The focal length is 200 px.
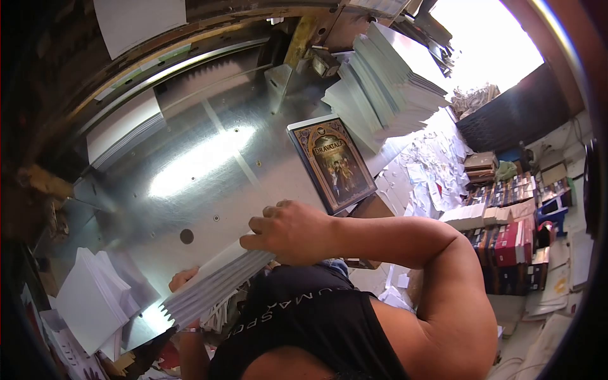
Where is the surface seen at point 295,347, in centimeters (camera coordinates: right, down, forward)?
(-0.4, 17.2, 16.5)

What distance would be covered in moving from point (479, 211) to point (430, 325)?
1702mm

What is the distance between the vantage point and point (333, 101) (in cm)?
65.0

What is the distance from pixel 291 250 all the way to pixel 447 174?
2.348 m

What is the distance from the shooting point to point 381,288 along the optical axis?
4.291 feet

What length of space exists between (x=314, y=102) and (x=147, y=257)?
2.512 ft

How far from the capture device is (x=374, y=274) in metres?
1.291

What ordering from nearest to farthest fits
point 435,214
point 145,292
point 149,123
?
point 145,292
point 149,123
point 435,214

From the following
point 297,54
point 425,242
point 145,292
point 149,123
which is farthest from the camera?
point 297,54

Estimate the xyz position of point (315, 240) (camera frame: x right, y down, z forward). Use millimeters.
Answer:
(22, 67, 259)

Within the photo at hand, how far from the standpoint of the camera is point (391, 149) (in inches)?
28.70

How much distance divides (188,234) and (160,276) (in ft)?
0.502

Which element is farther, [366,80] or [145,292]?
[366,80]

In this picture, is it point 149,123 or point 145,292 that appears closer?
point 145,292

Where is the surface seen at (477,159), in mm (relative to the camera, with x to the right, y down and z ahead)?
(2283, -392, 1686)

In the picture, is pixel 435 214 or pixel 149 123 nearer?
pixel 149 123

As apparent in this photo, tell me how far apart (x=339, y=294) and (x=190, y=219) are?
1.407ft

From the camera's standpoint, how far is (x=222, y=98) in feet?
1.874

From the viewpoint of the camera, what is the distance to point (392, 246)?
24.9 cm

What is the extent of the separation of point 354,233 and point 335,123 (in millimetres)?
498

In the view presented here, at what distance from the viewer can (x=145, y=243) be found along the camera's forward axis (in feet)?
1.348

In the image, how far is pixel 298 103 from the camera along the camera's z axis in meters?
0.680

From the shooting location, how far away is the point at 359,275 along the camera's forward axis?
1.208 m
